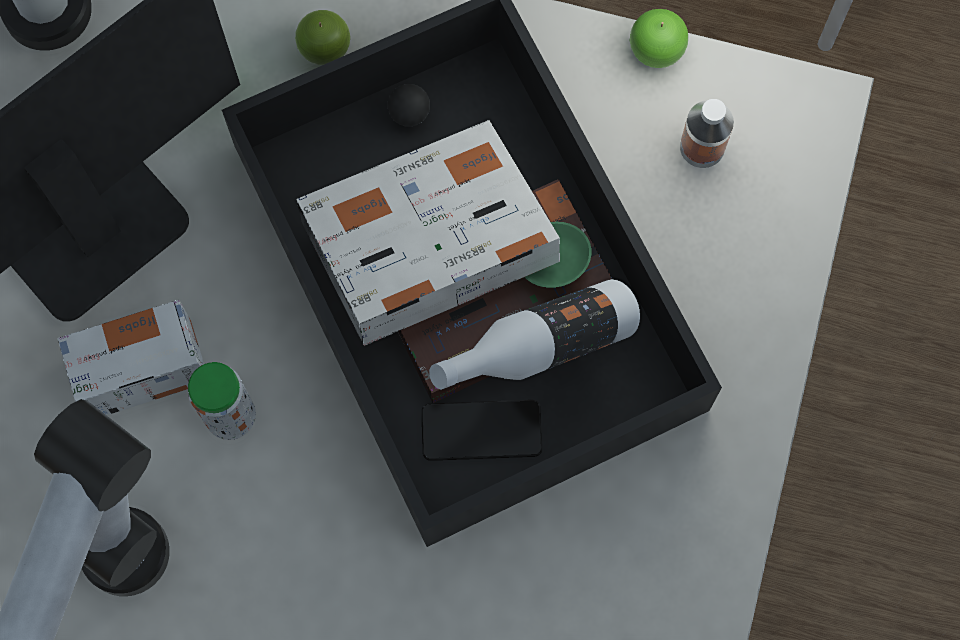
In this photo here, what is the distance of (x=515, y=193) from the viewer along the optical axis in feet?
7.12

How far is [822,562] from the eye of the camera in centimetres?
292.5

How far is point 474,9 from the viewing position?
223.8 centimetres

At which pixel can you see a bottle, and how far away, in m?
[546,335], 2.028 m

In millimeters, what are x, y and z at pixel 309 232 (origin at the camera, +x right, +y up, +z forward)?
(-216, 111, 2191)

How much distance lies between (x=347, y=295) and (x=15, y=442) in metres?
0.48

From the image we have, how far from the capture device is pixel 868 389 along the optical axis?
118.57 inches

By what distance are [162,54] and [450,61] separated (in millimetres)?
456

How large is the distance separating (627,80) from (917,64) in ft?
3.46

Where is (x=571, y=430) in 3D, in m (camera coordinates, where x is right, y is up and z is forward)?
(0.116, -0.141, 2.196)

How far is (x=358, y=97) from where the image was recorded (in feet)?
7.61

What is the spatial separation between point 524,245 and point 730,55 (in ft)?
1.47

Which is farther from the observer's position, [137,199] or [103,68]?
[137,199]

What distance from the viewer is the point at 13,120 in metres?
1.91

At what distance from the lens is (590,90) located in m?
2.33

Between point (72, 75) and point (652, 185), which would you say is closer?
point (72, 75)

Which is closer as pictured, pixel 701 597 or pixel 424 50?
pixel 701 597

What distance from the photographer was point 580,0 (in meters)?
3.23
